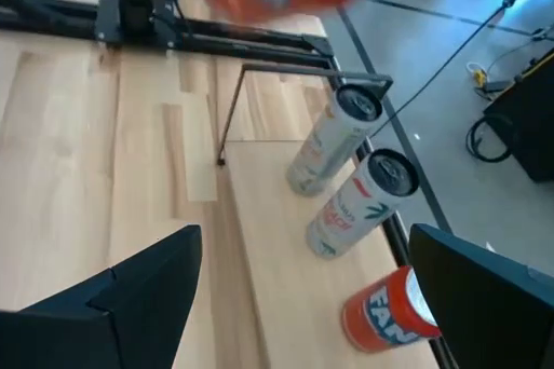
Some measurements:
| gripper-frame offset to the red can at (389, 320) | 0.09 m right, then 0.18 m down, then 0.16 m forward |
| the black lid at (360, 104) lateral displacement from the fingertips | 0.08 m right |
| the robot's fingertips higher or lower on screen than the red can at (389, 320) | higher |
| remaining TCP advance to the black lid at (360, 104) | 0.29 m |
